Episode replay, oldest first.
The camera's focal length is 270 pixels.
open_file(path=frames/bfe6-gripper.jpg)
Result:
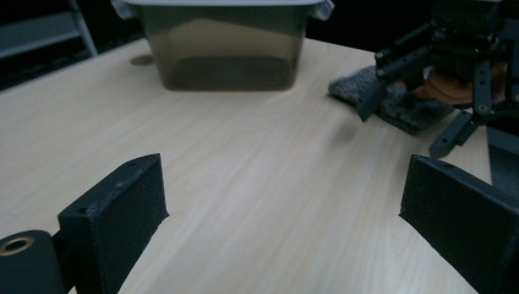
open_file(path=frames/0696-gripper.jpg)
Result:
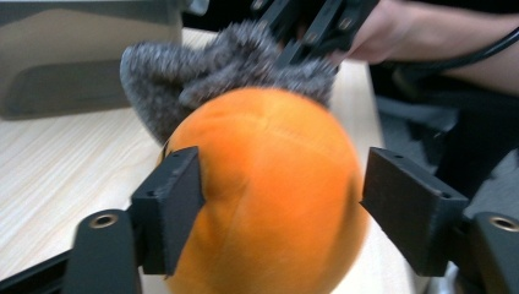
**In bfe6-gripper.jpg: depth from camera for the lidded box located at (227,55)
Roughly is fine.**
roughly 35 centimeters

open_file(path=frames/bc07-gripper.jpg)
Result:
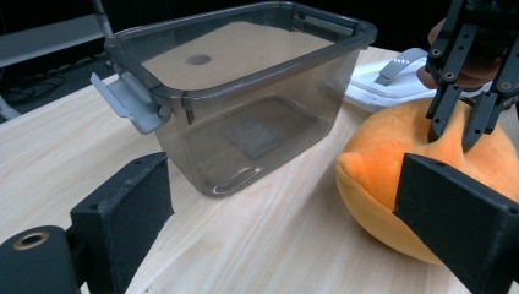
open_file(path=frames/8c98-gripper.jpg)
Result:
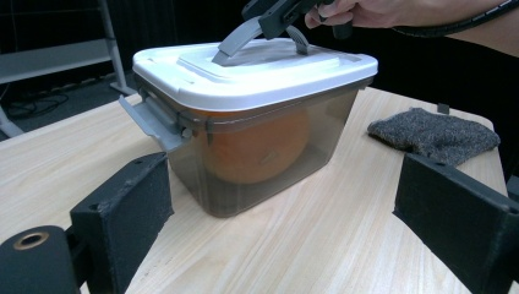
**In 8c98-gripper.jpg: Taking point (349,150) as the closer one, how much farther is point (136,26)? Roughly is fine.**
roughly 175 centimeters

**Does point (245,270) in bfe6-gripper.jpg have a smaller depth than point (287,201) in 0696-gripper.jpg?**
no

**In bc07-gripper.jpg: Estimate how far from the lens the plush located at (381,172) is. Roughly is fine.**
roughly 18 centimeters

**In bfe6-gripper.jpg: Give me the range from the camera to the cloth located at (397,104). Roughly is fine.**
roughly 32 centimeters

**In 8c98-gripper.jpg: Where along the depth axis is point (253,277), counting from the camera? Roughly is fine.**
roughly 23 centimeters

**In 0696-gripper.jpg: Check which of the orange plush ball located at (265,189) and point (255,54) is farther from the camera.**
point (255,54)

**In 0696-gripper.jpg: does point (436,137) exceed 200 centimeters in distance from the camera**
no

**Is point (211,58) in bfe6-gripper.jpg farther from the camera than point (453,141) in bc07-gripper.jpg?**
yes

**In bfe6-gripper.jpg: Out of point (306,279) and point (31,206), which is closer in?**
point (306,279)

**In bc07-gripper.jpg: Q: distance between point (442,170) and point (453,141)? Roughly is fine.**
roughly 13 centimeters

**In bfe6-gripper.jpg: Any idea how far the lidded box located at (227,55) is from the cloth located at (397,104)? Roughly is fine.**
roughly 22 centimeters

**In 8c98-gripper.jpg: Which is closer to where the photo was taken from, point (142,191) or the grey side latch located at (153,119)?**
point (142,191)

